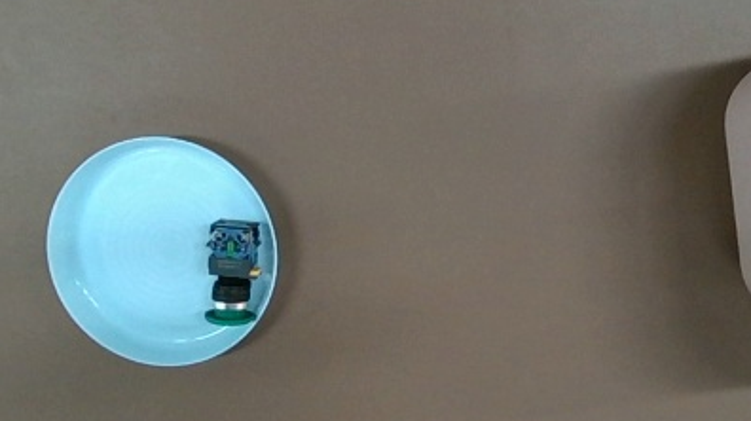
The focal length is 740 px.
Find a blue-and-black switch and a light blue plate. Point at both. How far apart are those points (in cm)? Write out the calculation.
Blue-and-black switch: at (234, 272), depth ≈ 56.3 cm
Light blue plate: at (135, 249), depth ≈ 59.3 cm
Difference across the image ≈ 8.8 cm
Depth difference = 59.3 − 56.3 = 3.0 cm
Total distance = √(difference across the image² + depth difference²) = √(8.8² + 3.0²) = 9.3 cm
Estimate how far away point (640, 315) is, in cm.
57.9
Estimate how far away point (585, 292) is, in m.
0.579
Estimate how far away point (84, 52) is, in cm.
57.7
